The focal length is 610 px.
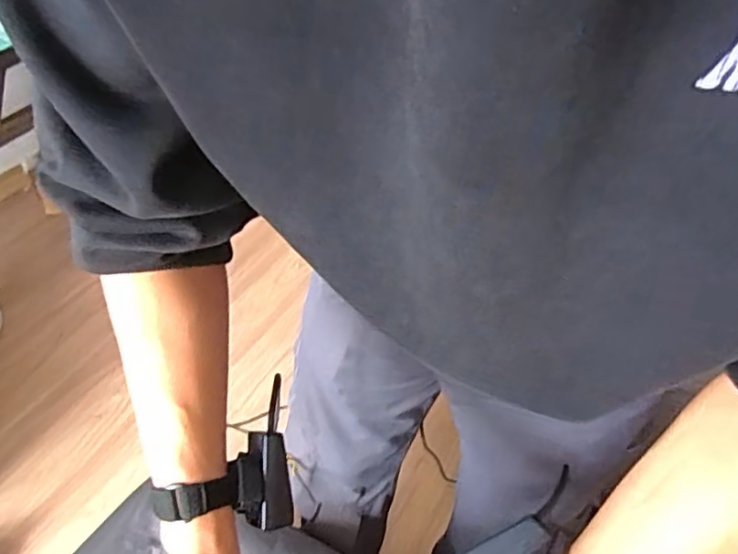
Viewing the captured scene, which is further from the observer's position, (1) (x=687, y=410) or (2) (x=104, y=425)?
(2) (x=104, y=425)

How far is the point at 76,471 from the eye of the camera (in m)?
1.307

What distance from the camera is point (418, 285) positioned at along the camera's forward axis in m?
0.331

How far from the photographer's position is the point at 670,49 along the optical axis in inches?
8.20

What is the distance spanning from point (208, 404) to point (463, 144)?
0.273 m

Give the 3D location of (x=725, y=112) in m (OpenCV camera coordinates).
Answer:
(0.118, -0.052, 0.225)

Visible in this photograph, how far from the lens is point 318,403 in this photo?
0.735 m

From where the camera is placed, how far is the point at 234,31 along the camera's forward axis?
0.263 m

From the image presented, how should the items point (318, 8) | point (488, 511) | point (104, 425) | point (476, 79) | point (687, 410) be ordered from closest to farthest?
point (476, 79)
point (318, 8)
point (687, 410)
point (488, 511)
point (104, 425)

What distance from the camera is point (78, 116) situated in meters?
0.315

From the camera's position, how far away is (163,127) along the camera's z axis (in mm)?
322

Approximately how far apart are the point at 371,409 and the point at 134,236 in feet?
1.338

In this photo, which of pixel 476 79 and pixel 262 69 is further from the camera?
pixel 262 69

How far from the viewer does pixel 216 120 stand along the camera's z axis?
11.69 inches

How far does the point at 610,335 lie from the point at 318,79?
18.3cm

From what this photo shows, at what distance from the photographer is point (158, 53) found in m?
0.271

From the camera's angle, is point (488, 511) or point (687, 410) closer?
point (687, 410)

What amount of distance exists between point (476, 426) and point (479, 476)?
110 mm

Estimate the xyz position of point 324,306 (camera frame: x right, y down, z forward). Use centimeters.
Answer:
(-4.9, 3.4, 63.9)

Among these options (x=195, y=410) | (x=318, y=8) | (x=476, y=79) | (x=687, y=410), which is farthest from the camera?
(x=195, y=410)

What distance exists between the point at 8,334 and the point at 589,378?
1623 mm

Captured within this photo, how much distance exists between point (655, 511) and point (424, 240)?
7.94 inches

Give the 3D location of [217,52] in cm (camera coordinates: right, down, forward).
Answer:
(-6.5, -9.2, 26.9)
